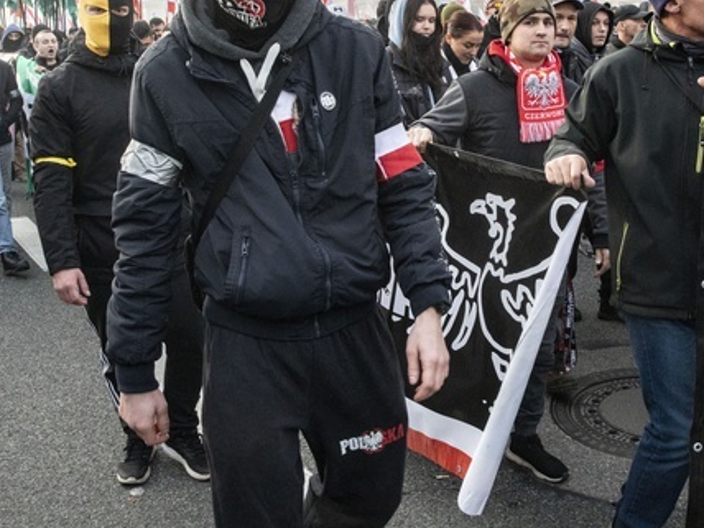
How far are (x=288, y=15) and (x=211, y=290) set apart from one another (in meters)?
0.70

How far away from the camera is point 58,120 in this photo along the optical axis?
3784mm

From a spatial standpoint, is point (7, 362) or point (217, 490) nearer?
point (217, 490)

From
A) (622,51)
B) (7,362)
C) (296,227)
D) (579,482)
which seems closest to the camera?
(296,227)

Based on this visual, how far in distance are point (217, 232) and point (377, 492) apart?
81 centimetres

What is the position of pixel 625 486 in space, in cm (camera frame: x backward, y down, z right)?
(-284, 72, 89)

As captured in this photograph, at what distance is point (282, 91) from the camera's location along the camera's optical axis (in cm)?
214

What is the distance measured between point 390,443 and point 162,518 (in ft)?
5.12

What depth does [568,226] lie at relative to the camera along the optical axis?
297 centimetres

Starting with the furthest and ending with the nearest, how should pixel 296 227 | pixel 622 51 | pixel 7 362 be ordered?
1. pixel 7 362
2. pixel 622 51
3. pixel 296 227

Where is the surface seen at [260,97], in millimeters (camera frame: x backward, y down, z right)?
(-2135, -399, -217)

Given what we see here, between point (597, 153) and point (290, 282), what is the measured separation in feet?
4.16

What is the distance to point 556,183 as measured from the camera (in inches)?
107

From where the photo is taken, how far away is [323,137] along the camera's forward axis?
2.16 m

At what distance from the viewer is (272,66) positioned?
2142 mm

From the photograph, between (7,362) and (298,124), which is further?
(7,362)

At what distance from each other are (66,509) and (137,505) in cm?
27

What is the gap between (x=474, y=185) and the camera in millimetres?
3464

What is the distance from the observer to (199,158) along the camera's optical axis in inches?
84.0

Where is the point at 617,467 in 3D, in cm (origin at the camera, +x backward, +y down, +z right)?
(-365, 85, 111)

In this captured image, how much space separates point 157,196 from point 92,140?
180 cm

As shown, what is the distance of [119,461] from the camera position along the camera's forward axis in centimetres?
407
